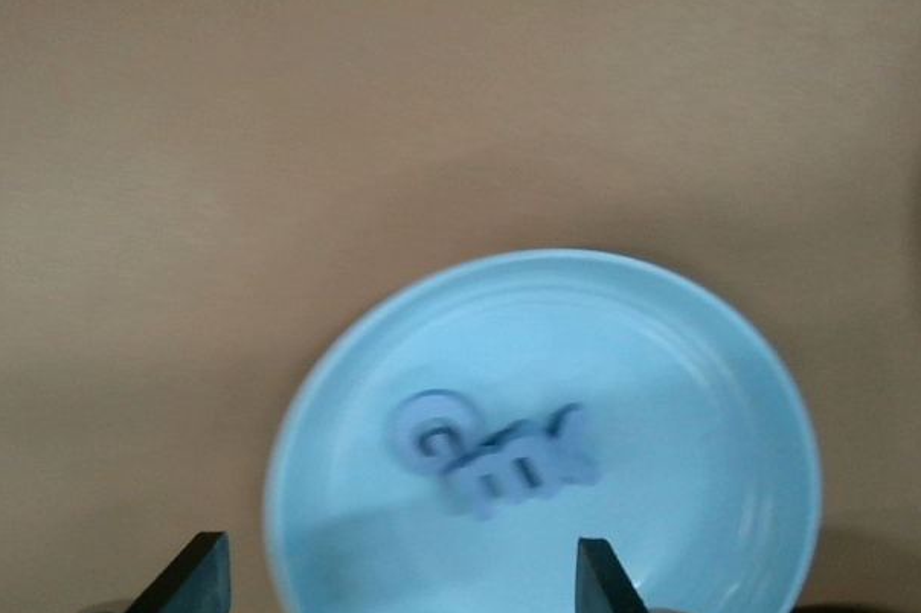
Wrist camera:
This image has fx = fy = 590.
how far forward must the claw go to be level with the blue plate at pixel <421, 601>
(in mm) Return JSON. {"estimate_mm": 70}
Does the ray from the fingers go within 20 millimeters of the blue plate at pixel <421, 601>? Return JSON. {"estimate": false}
